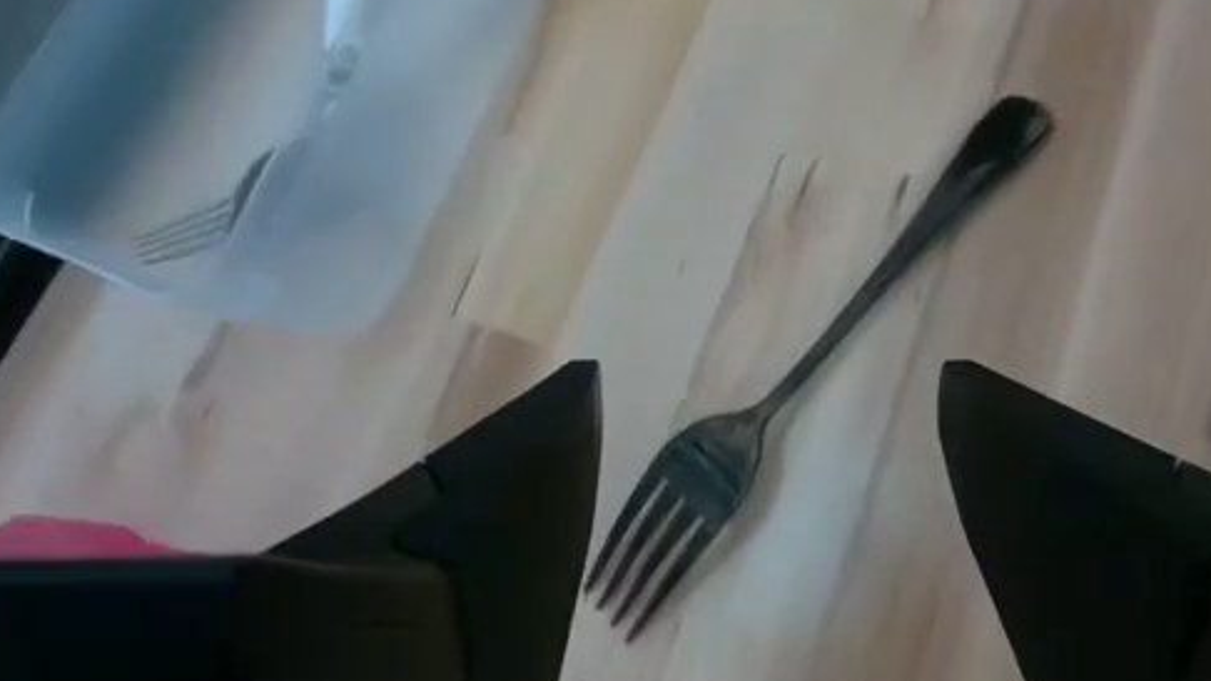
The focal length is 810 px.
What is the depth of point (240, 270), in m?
0.209
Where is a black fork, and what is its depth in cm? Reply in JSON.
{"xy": [838, 338], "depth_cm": 20.8}
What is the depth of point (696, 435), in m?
0.209
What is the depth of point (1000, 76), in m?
0.222
